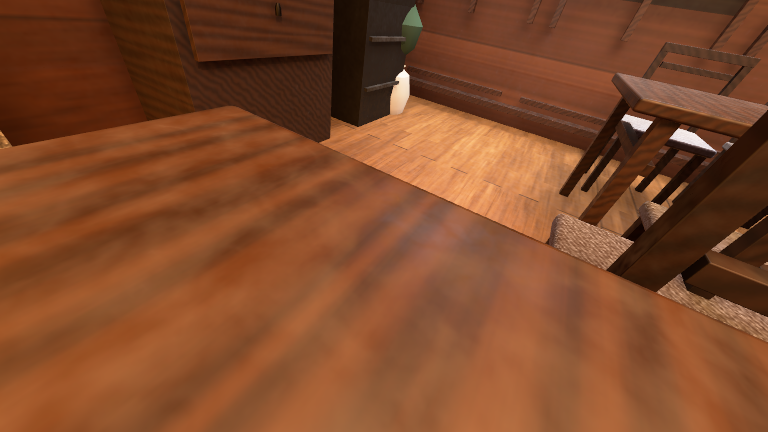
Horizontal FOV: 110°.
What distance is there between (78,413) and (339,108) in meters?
2.565

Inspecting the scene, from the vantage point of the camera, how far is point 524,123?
9.964 ft

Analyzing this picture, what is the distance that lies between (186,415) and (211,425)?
1.2 cm

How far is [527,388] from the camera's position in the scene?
13.8 cm

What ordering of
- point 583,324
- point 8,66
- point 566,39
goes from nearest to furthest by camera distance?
point 583,324 → point 8,66 → point 566,39

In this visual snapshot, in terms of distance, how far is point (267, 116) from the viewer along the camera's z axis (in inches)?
61.90

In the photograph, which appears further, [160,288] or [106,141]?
[106,141]

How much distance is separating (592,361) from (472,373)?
0.076 m

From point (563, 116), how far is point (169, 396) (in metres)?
3.529

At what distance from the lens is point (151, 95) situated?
1381mm

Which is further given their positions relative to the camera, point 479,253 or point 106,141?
point 106,141

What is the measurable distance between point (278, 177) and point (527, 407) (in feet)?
0.804

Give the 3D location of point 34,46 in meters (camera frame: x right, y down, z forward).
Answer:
(-1.699, -0.824, 1.312)

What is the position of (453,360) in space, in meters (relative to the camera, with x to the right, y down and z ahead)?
(0.037, 0.077, 0.144)

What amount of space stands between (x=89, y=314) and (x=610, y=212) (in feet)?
8.110

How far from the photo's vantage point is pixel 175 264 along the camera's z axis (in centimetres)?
16.4

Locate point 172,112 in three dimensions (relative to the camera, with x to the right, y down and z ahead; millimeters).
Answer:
(-1058, -518, 1349)

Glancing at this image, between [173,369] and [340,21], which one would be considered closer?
[173,369]

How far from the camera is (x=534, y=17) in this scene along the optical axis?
247.6cm

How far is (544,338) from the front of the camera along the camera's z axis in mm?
162

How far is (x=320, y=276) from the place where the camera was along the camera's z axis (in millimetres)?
173

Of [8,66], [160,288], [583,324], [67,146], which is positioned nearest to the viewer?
[160,288]

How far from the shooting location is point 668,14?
2156 millimetres
